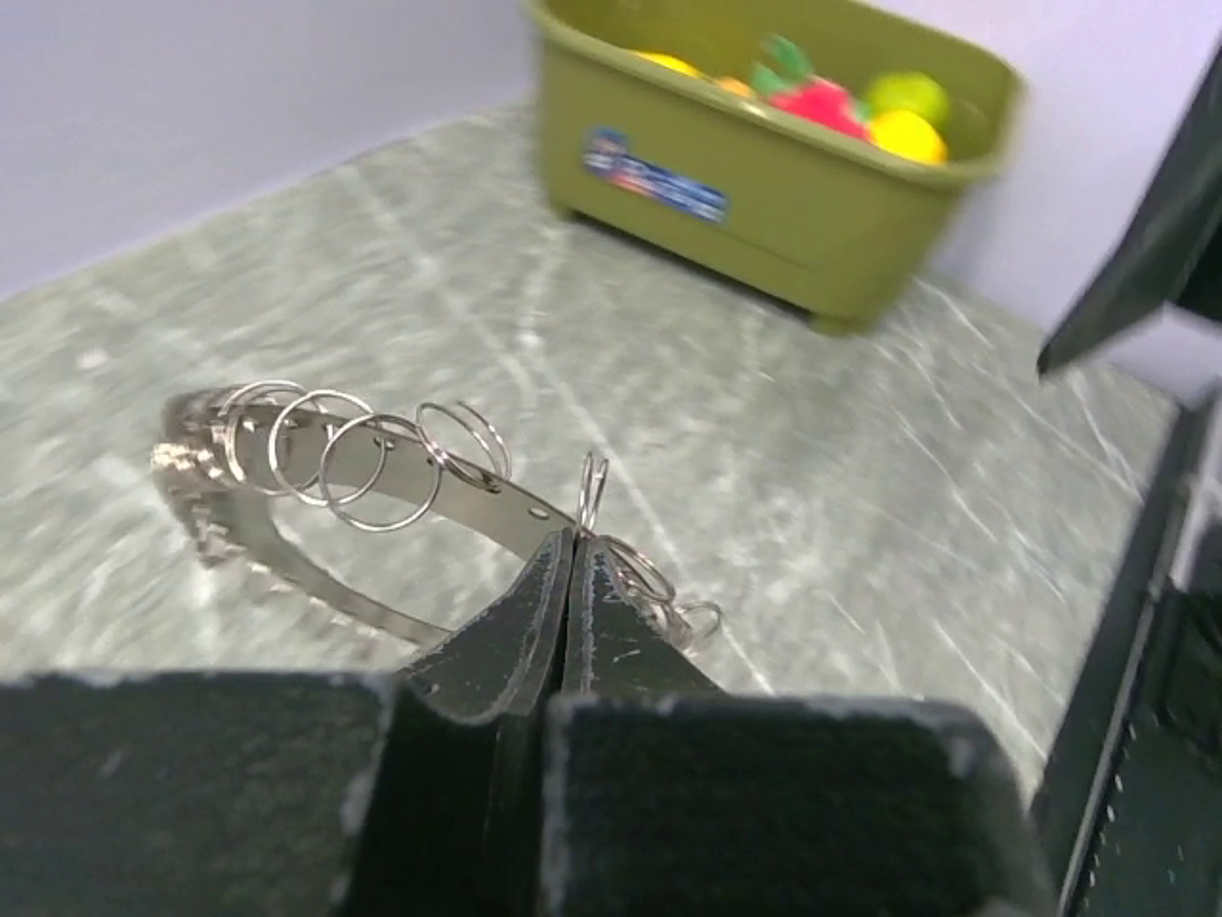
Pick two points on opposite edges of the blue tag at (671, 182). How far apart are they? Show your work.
True span ≈ 12.4 cm
Opposite edges: (584, 144), (726, 206)
Span in pixels = sqrt((726 - 584)^2 + (206 - 144)^2) = 155 px
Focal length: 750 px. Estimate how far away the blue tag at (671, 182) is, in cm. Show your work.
Depth = focal length * true span / span in pixels = 750 * 12.4 / 155 = 60.0 cm
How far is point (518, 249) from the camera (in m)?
0.636
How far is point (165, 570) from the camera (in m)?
0.411
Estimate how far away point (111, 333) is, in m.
0.510
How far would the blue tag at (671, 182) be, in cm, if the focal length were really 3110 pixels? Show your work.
Depth = focal length * true span / span in pixels = 3110 * 12.4 / 155 = 248.8 cm
